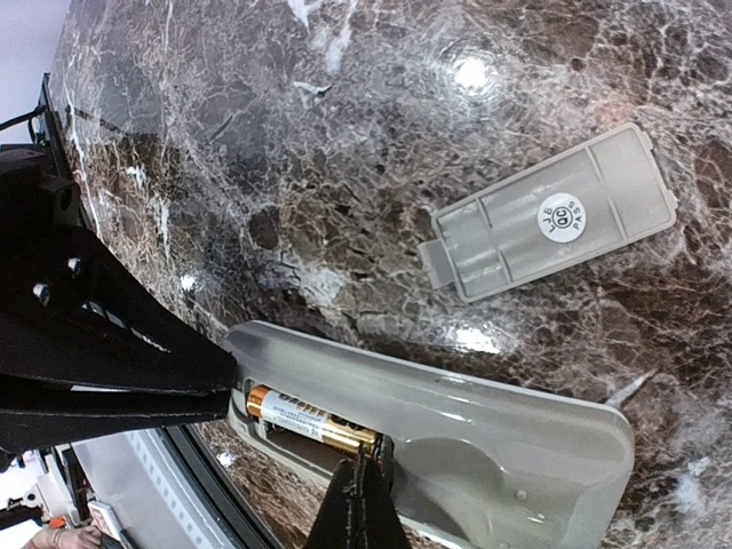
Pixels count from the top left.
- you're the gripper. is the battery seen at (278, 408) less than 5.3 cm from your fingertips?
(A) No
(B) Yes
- B
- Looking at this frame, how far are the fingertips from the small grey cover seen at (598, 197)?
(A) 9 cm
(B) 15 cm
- A
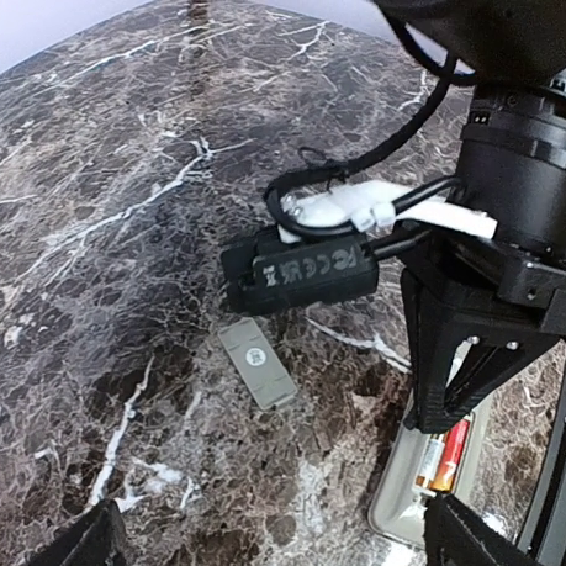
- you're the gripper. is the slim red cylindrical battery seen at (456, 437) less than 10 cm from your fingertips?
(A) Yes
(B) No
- B
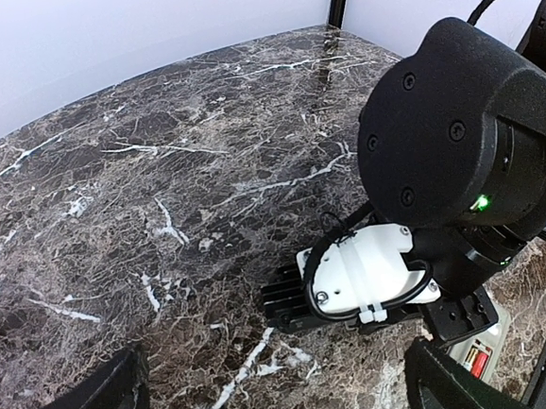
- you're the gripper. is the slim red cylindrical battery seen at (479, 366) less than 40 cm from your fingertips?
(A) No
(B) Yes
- B
